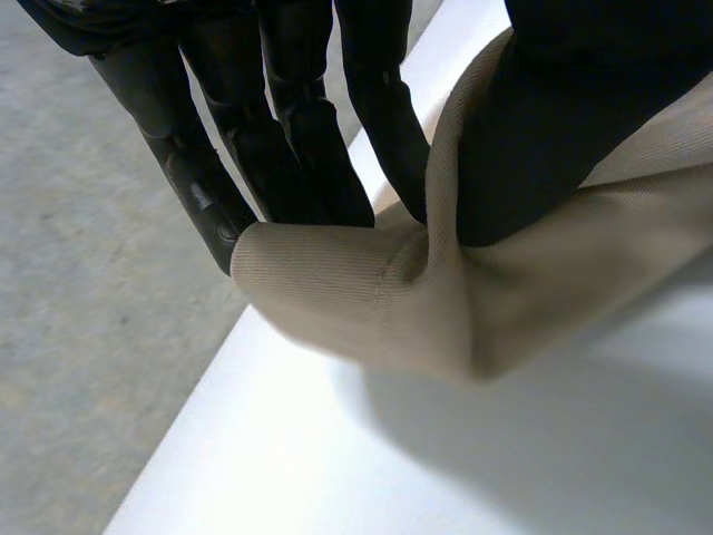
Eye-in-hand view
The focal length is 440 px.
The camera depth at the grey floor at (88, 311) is 17 in.
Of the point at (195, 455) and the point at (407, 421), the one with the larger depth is the point at (195, 455).
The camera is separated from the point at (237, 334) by 18 in.
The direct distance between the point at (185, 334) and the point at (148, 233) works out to 5 in.
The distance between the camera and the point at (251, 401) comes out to 13 in.
